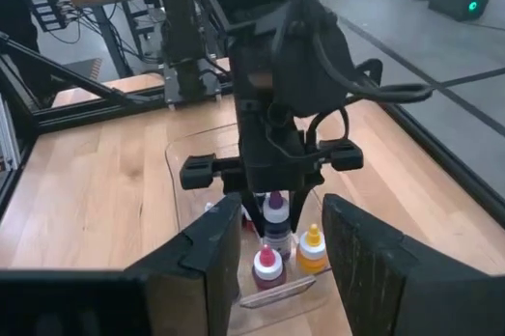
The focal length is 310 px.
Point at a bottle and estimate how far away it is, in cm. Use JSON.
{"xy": [277, 226], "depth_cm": 34.1}
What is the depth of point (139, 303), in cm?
3.4
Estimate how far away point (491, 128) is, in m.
1.860
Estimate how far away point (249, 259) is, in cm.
41.9
